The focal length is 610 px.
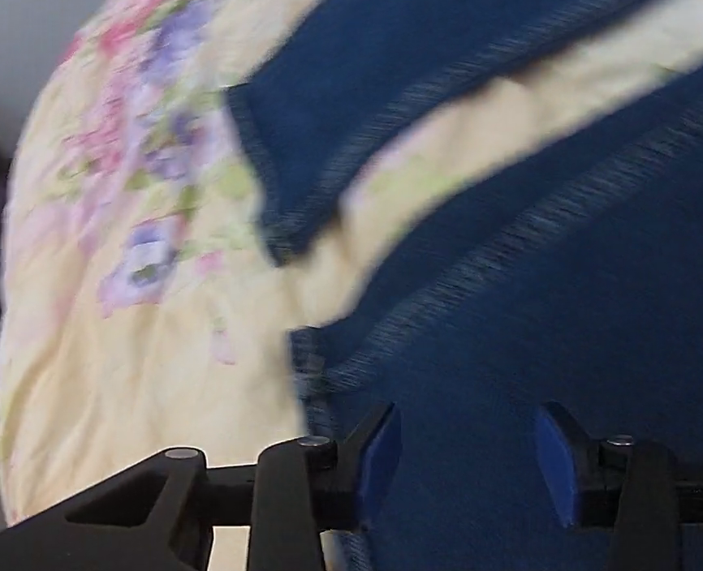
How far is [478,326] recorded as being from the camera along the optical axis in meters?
0.202

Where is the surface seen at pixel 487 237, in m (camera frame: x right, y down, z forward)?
(0.049, -0.018, 0.213)

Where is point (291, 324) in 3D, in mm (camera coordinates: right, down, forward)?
(-27, 18, 270)

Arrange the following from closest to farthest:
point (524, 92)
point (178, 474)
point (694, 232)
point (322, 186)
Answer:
1. point (178, 474)
2. point (694, 232)
3. point (524, 92)
4. point (322, 186)

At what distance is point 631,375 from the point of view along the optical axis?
16.6 cm

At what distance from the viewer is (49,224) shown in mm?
486

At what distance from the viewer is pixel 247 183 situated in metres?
0.336

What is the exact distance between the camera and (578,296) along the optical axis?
0.185 m

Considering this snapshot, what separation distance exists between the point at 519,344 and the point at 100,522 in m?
0.145

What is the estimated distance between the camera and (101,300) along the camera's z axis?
378 millimetres

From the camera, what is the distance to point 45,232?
483 mm

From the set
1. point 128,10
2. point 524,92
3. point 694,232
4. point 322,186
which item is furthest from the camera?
point 128,10

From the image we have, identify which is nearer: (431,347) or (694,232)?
(694,232)

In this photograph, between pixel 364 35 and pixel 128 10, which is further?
pixel 128 10

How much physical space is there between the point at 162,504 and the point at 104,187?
427mm

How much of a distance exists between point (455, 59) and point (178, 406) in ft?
0.723

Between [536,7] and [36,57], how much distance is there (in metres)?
2.105

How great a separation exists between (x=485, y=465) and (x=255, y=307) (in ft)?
0.483

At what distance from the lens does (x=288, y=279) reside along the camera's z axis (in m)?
0.282

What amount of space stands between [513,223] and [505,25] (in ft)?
0.382

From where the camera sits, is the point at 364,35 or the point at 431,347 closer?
the point at 431,347

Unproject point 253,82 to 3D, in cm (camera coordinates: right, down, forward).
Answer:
(-6.7, -13.0, 37.3)

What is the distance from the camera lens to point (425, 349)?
21.0 centimetres
